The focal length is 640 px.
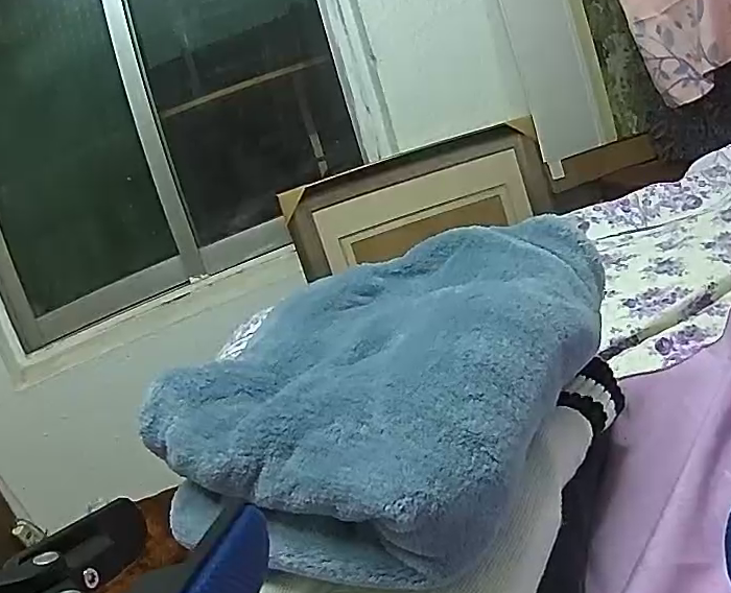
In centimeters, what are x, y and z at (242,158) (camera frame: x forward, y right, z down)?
(169.2, -33.9, -36.9)

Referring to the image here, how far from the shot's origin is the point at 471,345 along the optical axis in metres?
0.26

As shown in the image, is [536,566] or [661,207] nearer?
[536,566]

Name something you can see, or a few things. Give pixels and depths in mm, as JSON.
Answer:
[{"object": "blue garment", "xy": [381, 413], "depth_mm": 233}]

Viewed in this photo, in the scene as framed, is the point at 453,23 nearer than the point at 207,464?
No

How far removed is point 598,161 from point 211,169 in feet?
3.39

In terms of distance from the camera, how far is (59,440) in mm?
1630

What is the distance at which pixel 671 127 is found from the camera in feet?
4.84

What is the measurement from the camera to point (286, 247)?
5.516ft

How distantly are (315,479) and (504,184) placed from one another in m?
1.46

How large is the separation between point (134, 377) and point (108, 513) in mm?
1577

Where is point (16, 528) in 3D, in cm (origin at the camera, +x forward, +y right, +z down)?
(157.0, -103.7, 62.7)

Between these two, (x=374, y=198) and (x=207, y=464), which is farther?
(x=374, y=198)

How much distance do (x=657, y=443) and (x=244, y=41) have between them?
153.4 cm

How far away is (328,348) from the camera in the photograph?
30.9 centimetres

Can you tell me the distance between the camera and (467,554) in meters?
0.22

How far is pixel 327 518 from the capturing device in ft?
0.82

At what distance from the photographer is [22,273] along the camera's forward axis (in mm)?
1672
